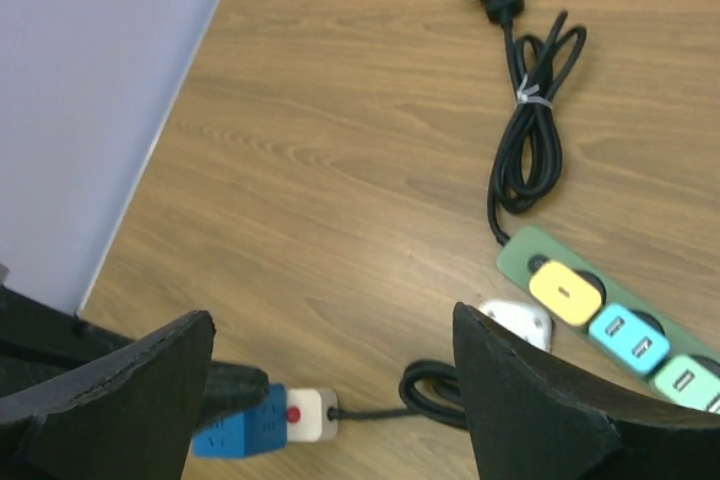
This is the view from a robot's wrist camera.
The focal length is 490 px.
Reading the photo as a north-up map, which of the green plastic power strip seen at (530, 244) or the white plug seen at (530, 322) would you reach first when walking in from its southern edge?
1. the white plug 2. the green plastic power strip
1.
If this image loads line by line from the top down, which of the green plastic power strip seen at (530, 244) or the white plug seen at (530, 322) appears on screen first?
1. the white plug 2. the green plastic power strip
2.
